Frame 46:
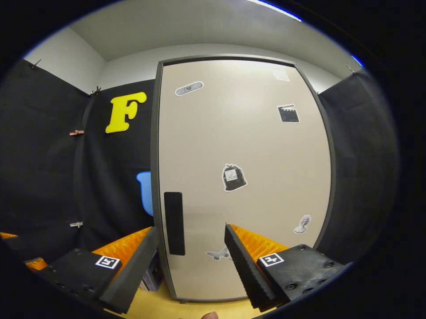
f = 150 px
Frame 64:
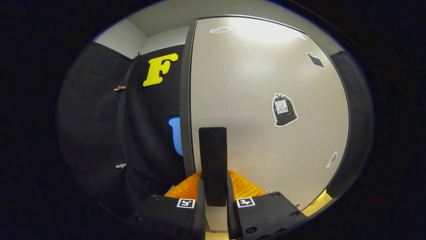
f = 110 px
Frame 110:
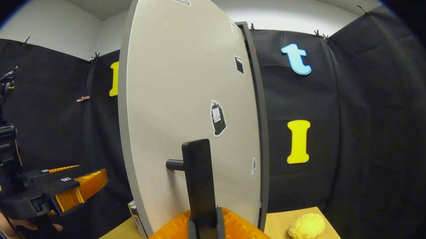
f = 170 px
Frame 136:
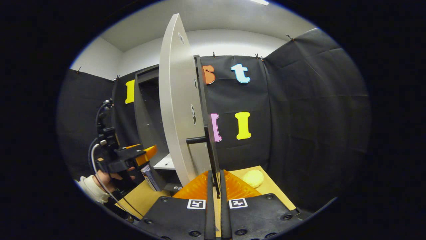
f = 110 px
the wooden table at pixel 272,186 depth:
51.2 centimetres
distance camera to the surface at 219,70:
118.7 centimetres
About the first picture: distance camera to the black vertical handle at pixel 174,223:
24.2 centimetres
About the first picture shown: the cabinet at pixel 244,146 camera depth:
25.7 centimetres
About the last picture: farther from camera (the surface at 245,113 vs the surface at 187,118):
the surface at 245,113
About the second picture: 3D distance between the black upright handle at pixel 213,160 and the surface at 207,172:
1.8 centimetres
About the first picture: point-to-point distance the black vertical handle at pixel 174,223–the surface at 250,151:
21.1 centimetres
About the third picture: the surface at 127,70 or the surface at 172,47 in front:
the surface at 127,70
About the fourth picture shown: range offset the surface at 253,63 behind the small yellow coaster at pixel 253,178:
62.2 centimetres
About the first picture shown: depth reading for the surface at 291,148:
25.3 centimetres
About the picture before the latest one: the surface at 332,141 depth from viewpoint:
89.2 centimetres
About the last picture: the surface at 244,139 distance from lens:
115.1 centimetres
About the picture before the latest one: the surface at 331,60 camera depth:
97.2 centimetres
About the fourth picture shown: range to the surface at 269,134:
115.2 centimetres
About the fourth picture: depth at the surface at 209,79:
117.5 centimetres
